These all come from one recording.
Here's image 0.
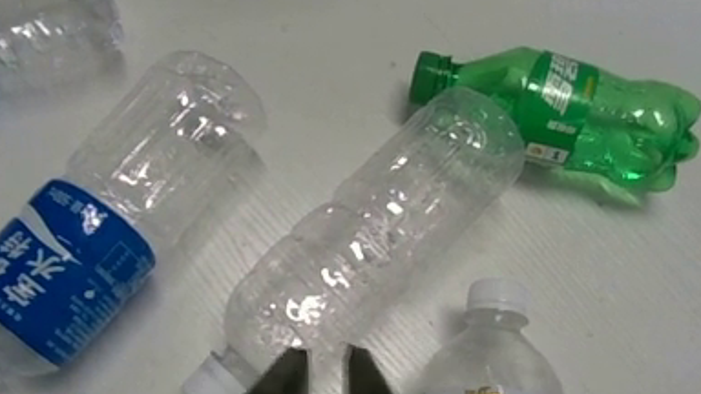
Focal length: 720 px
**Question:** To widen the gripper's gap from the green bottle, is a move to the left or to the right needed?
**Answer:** left

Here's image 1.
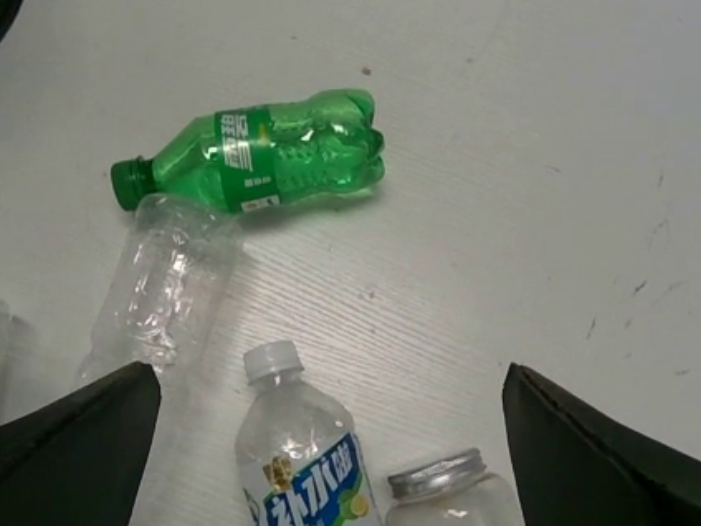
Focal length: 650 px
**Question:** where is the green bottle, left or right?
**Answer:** left

